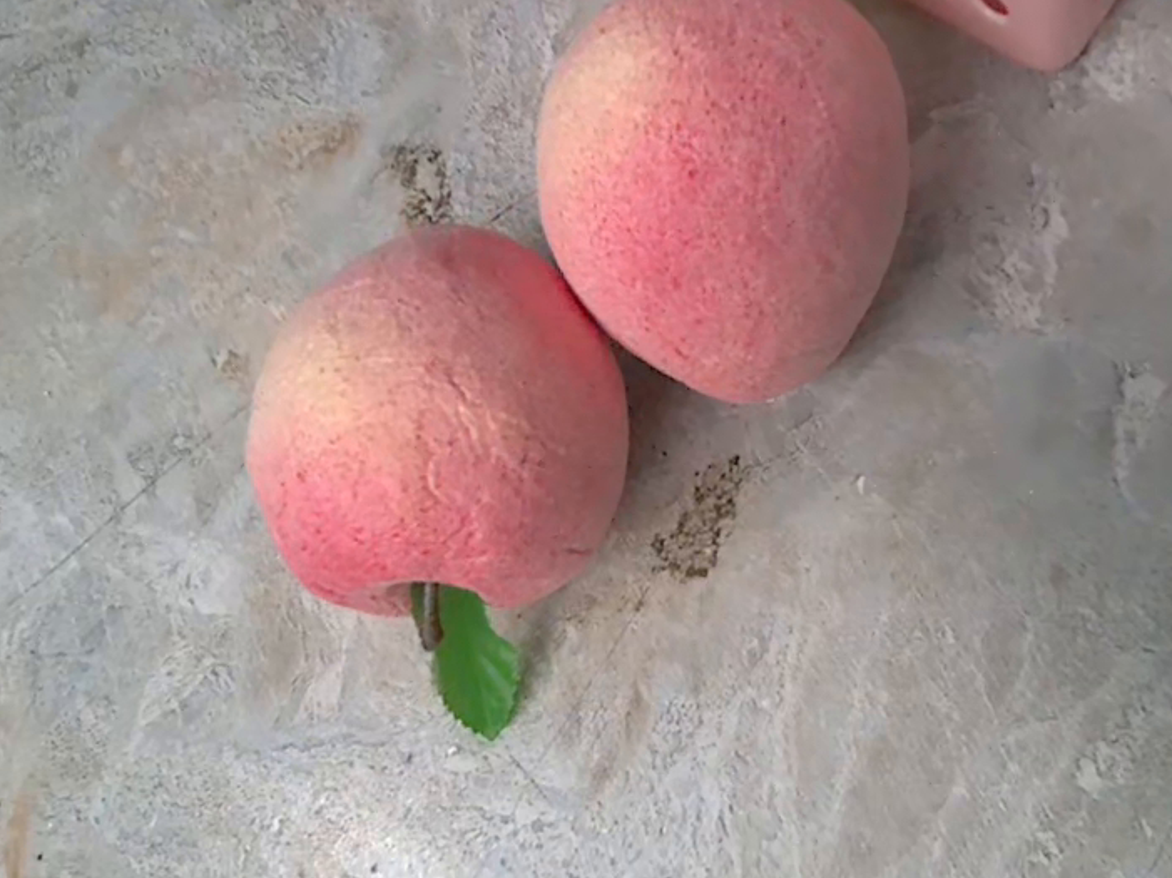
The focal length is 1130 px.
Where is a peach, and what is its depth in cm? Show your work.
Location: (723, 114)
Endpoints: (554, 74), (890, 258)
Size in pixels = √((890 - 554)² + (258 - 74)²) = 383 px
Actual size ≈ 7.1 cm
Depth = focal length · actual size / size in pixels = 1130 · 7.1 / 383 = 20.9 cm
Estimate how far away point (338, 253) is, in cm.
29.5
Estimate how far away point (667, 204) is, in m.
0.20
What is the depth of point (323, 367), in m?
0.20
